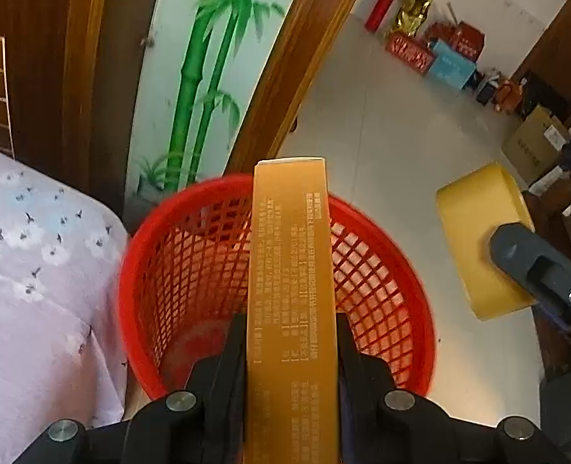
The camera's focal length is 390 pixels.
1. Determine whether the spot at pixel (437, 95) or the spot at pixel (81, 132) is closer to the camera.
spot at pixel (81, 132)
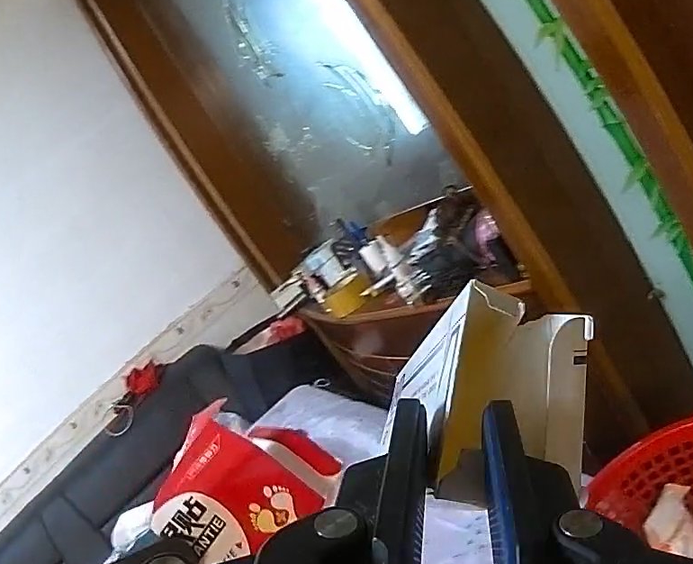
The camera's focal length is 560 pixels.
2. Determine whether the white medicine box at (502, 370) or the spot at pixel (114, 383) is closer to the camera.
white medicine box at (502, 370)
